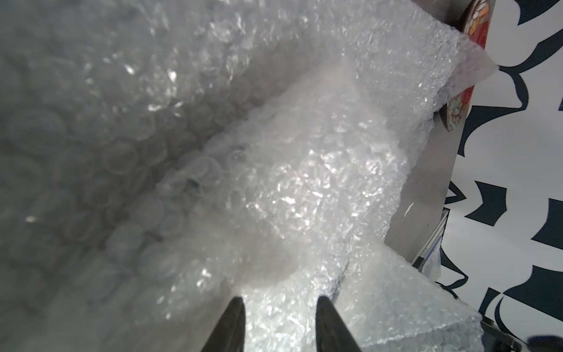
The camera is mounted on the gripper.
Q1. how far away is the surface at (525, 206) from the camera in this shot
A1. 563 millimetres

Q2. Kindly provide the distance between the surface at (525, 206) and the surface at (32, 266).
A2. 810 millimetres

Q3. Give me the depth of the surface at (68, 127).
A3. 60 millimetres

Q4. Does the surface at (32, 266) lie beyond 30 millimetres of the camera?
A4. yes

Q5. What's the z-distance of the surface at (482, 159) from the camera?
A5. 593 millimetres

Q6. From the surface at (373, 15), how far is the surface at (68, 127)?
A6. 155 millimetres

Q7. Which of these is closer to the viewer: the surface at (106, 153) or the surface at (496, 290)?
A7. the surface at (106, 153)

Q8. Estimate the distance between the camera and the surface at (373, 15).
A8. 140 millimetres

